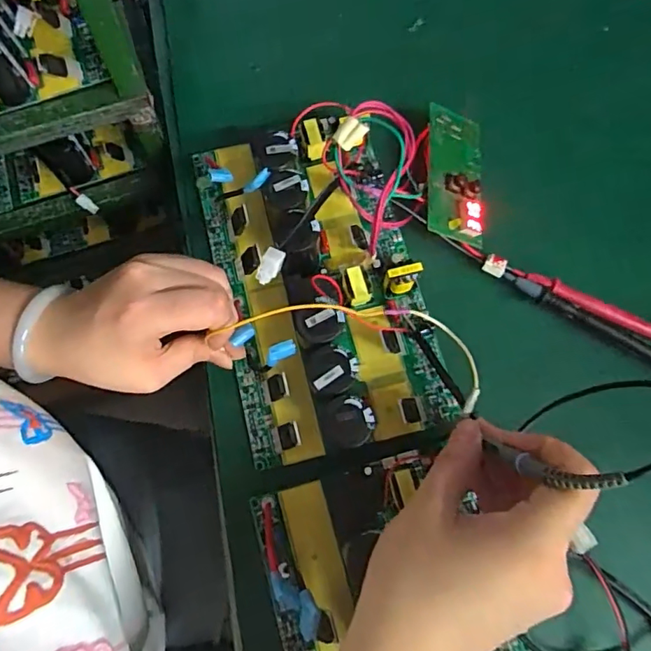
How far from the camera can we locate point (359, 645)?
0.775ft

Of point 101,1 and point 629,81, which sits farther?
point 629,81

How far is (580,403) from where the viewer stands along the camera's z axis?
0.354m

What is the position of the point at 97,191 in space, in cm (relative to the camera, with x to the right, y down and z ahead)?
(-22.4, -13.2, 47.5)

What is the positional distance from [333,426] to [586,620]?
19.4 cm

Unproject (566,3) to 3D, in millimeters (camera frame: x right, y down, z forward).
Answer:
(208, -280, 434)

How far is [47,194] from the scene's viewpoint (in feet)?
1.568

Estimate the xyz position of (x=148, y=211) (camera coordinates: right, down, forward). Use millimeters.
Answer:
(-176, -114, 485)

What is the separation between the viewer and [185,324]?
27.3cm

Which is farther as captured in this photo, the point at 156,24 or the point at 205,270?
the point at 156,24

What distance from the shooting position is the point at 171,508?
0.525 meters

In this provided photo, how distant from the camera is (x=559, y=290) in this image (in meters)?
0.360

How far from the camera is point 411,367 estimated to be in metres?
0.352

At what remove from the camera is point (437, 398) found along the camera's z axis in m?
0.347

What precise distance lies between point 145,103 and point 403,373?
283 millimetres

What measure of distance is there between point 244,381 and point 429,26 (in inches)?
13.44

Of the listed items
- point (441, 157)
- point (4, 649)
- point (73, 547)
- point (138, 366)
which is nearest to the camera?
point (4, 649)

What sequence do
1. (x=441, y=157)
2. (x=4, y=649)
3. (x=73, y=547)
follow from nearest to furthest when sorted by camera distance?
(x=4, y=649) < (x=73, y=547) < (x=441, y=157)

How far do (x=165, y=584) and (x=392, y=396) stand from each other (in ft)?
1.077

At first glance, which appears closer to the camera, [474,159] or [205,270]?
[205,270]

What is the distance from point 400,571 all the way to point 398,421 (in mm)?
117

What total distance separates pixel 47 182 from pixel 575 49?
0.499 metres

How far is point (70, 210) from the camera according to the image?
0.468m
